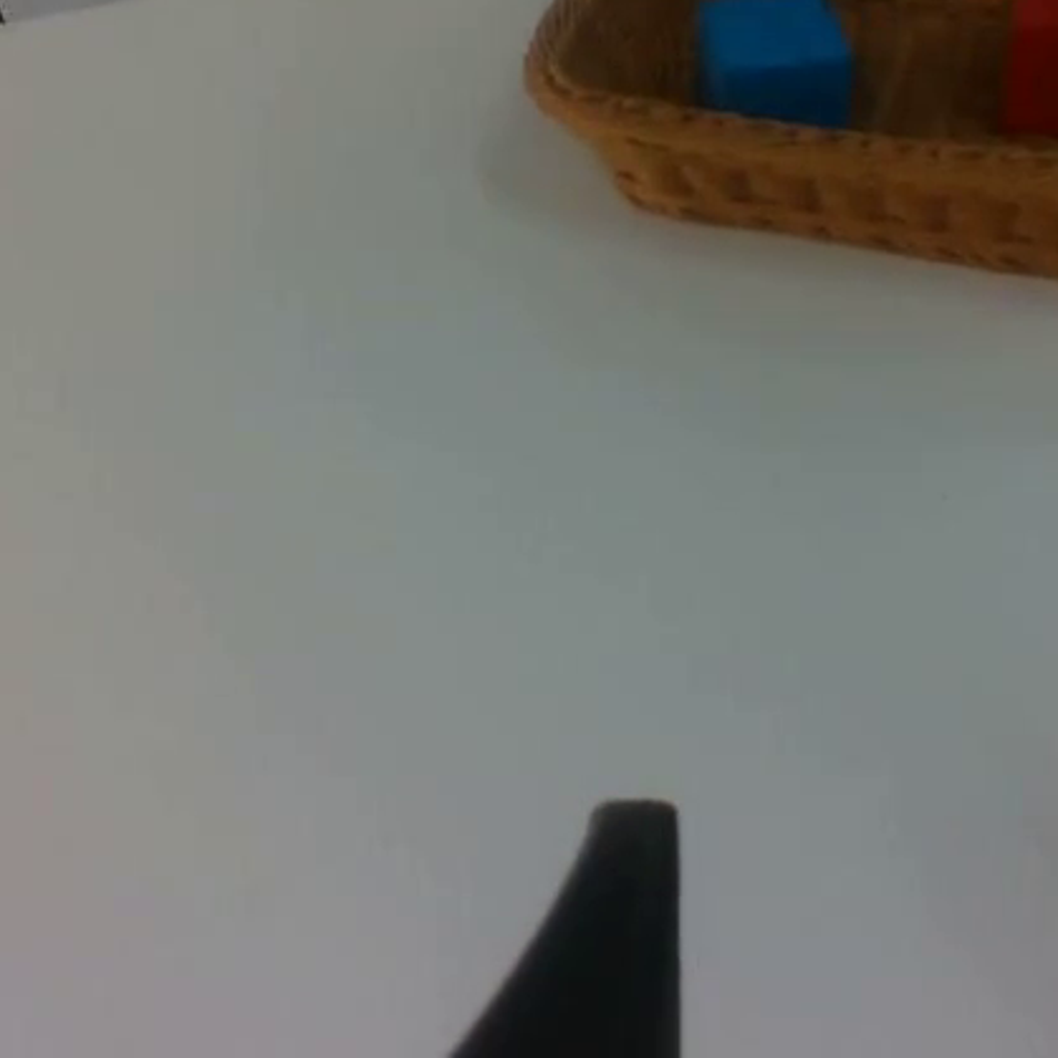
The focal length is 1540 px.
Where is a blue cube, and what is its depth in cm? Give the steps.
Pixel: (776, 54)
Edges: (700, 56), (852, 56)
Span in the image = 852 - 700 = 152 px
Real span ≈ 5.5 cm
Depth = focal length * real span / span in the image = 1540 * 5.5 / 152 = 55.7 cm
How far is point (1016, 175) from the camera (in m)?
0.512
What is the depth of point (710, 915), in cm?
41.7
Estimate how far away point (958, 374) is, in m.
0.543
